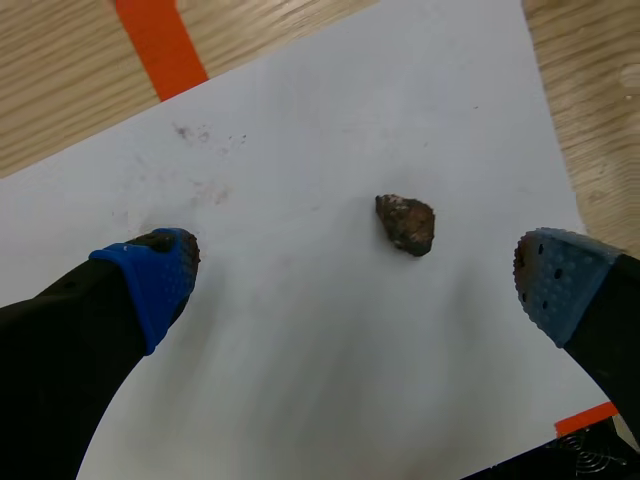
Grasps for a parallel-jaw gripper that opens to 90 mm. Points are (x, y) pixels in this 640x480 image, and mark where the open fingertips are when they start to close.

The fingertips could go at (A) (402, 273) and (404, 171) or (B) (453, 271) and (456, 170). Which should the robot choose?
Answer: A

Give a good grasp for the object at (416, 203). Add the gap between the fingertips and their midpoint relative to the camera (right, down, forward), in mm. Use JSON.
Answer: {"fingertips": [[371, 261], [433, 174]], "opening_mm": 41, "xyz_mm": [30, -11, 153]}

